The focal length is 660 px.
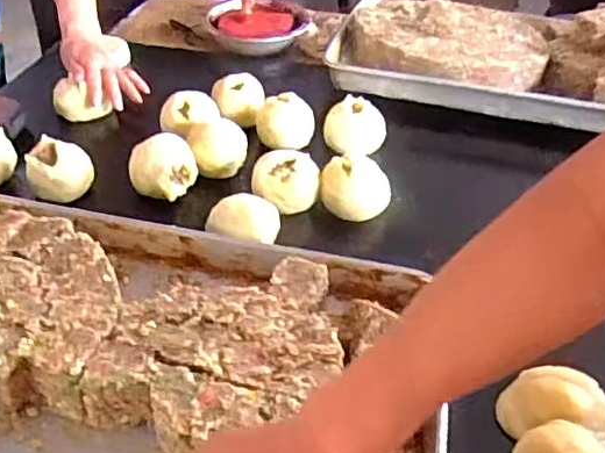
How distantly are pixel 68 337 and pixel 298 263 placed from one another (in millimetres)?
222

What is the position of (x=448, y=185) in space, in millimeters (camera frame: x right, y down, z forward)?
(226, -65, 1059)

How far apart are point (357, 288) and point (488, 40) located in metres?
0.615

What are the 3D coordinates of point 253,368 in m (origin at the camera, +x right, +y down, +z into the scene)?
(-0.040, 0.114, 0.529)

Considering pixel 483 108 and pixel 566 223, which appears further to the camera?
pixel 483 108

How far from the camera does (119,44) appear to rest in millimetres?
1054

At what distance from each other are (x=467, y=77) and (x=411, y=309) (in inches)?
26.35

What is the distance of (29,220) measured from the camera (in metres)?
0.654

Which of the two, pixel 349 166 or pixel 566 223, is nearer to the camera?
pixel 566 223

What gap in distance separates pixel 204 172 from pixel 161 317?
0.949 ft

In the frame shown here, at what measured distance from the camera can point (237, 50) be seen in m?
1.099

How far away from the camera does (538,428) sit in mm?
553

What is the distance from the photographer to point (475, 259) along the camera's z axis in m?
0.369

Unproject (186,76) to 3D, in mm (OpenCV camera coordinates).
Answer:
(-203, -264, 1138)

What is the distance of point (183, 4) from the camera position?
133.7cm

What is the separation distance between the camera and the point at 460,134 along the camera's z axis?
3.274ft

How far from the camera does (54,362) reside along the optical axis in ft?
1.707

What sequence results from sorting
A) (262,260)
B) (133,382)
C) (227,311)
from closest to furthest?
(133,382), (227,311), (262,260)

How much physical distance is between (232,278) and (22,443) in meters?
0.259

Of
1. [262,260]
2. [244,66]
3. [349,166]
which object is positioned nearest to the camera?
[262,260]

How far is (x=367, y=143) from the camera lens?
89.0 centimetres

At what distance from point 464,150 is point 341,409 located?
70.9 centimetres

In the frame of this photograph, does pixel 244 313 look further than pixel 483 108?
No
